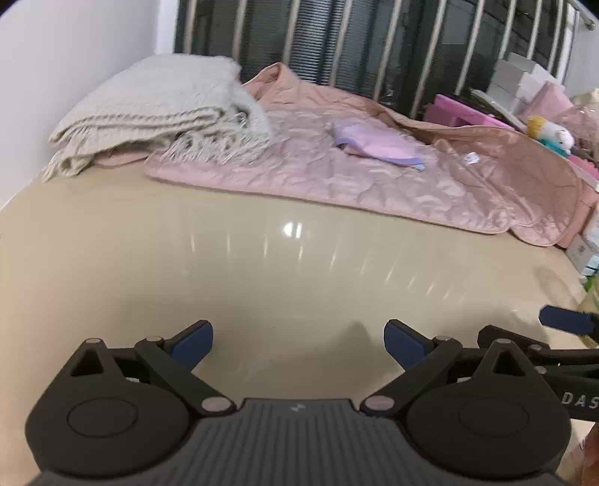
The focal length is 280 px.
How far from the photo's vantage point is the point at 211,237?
0.752 ft

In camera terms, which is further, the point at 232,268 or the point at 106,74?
the point at 106,74

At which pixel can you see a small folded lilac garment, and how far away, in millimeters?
(377, 144), 414 millimeters

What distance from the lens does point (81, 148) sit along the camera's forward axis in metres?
0.271

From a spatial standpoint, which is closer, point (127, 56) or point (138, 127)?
point (138, 127)

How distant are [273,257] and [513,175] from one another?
529 millimetres

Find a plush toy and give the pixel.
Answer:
[550,131]

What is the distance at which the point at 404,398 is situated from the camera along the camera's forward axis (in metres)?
0.060

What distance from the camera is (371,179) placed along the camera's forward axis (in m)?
0.349

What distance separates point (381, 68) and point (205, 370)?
2.637 feet

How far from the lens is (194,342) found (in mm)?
117

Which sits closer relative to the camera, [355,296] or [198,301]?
[198,301]

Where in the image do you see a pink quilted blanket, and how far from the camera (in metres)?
[336,176], 0.334 metres

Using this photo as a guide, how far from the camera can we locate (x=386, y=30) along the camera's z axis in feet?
1.818

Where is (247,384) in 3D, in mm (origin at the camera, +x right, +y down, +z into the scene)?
(-28, 71, 140)

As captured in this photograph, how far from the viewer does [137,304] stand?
0.539 ft

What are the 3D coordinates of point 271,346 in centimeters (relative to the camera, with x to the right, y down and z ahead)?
(-1.7, 5.5, 16.1)

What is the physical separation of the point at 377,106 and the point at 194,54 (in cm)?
52.8

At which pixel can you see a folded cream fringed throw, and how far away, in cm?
(157,108), 29.3 cm

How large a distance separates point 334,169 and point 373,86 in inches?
20.37

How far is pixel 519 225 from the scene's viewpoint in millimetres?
342
